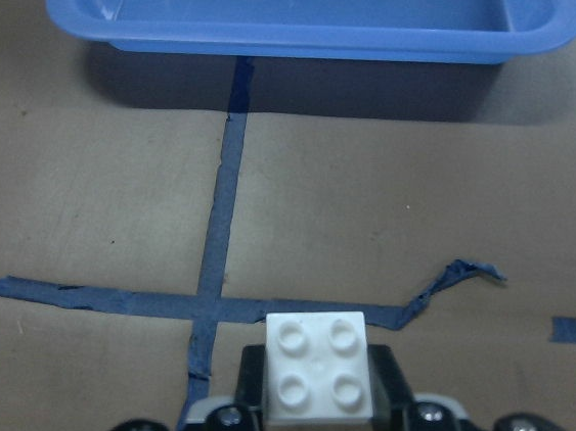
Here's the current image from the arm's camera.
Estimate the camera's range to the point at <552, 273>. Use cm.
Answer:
19.8 cm
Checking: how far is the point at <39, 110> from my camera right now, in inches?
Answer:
9.6 in
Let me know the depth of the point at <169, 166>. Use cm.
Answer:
22.5 cm
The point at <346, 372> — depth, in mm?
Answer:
150 mm
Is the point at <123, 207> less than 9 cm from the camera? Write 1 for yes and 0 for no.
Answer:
0
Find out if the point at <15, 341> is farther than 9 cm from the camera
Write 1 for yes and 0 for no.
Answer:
1
